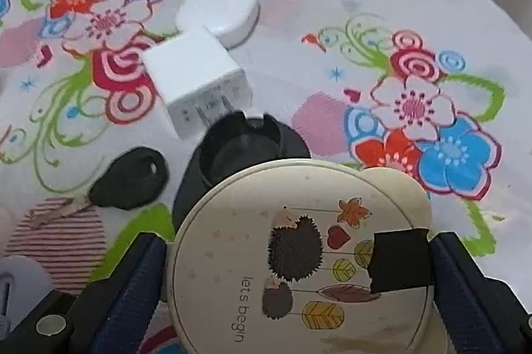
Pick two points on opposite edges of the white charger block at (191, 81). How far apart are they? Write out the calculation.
Actual span ≈ 3.7 cm
Edge pixels: (160, 97), (234, 60)
Apparent span = √((234 − 160)² + (97 − 60)²) = 83 px
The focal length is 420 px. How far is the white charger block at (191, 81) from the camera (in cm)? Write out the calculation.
Distance = focal length × actual span / apparent span = 420 × 3.7 / 83 = 18.7 cm
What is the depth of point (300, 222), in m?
0.116
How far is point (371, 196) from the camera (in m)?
0.121
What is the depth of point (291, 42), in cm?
23.3
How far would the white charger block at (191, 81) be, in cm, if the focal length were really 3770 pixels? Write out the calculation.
Distance = focal length × actual span / apparent span = 3770 × 3.7 / 83 = 168.1 cm
